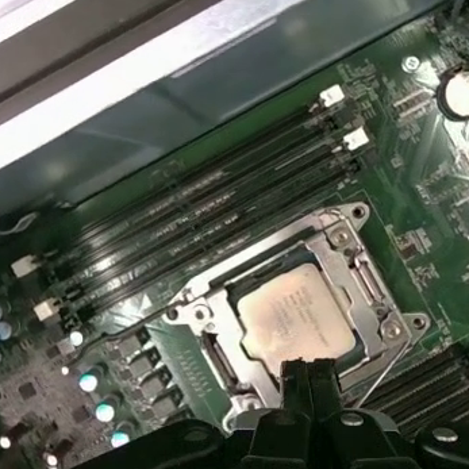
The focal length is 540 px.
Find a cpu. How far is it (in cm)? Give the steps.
Pixel: (293, 312)
Edges: (244, 348), (335, 303)
Apparent span = √((335 - 244)² + (348 - 303)²) = 102 px
True span ≈ 4.4 cm
Depth = focal length × true span / apparent span = 540 × 4.4 / 102 = 23.3 cm
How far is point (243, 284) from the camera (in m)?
0.234
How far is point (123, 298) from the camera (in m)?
0.238
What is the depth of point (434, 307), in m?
0.237
